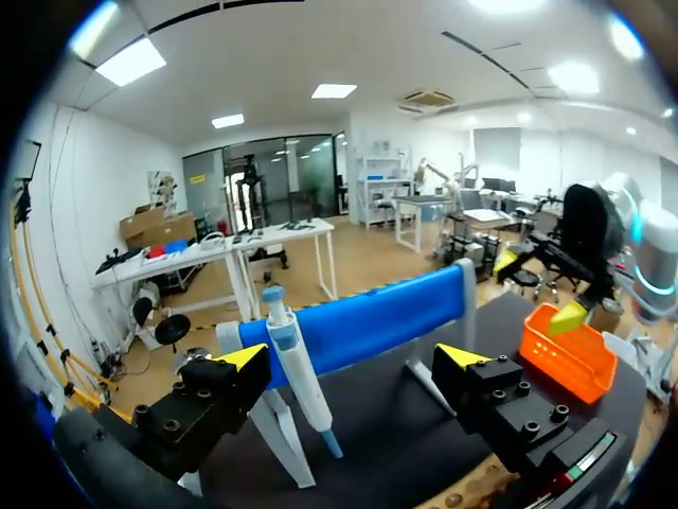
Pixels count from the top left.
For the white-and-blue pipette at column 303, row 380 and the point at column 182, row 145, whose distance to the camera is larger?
The point at column 182, row 145
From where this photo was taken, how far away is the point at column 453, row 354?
0.09 m
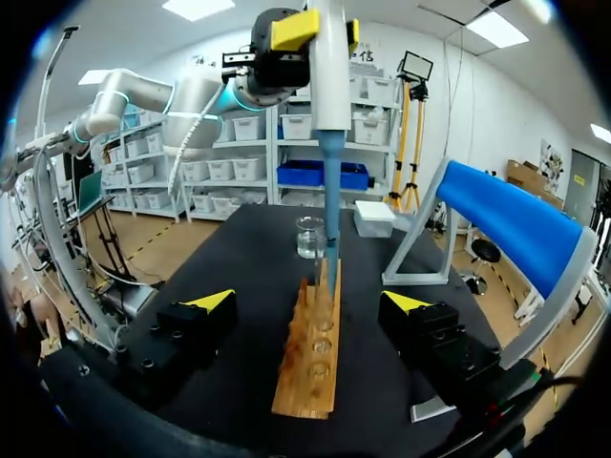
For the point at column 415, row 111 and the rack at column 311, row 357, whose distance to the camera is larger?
The point at column 415, row 111
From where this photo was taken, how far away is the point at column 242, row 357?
0.24 m
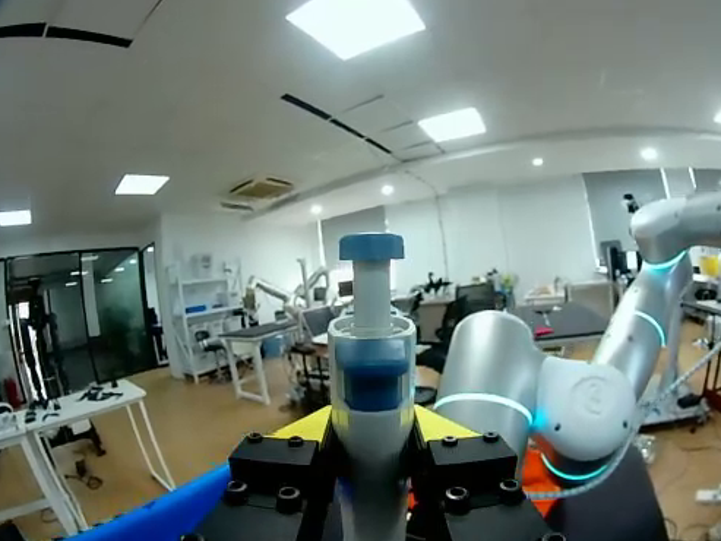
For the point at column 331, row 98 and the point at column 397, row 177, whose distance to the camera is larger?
The point at column 397, row 177
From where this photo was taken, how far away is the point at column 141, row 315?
4.72 m
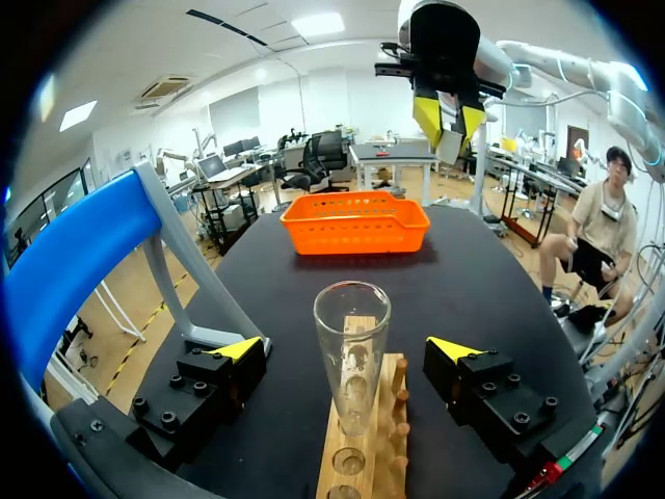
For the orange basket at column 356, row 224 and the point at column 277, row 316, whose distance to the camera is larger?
The orange basket at column 356, row 224
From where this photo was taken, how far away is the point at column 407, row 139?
4.29 m
